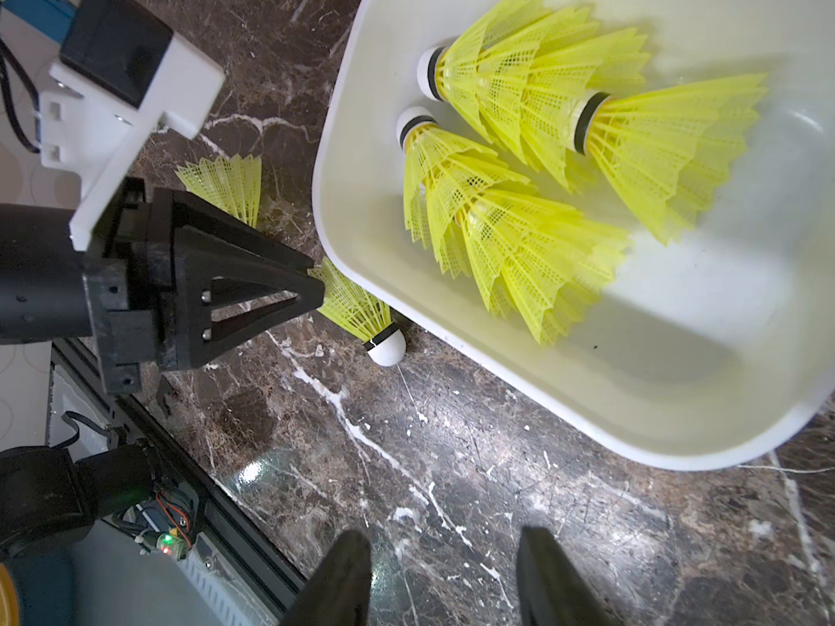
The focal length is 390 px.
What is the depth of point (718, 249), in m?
0.188
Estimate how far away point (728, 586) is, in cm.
19.8
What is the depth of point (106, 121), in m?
0.156
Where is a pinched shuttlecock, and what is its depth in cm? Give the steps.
Pixel: (350, 307)
Edge pixels: (310, 269), (403, 354)
Apparent size = sqrt((403 - 310)^2 + (354 - 269)^2) = 126 px
Actual size: about 7.9 cm
Depth = focal length * actual size / apparent size = 390 * 7.9 / 126 = 24.5 cm
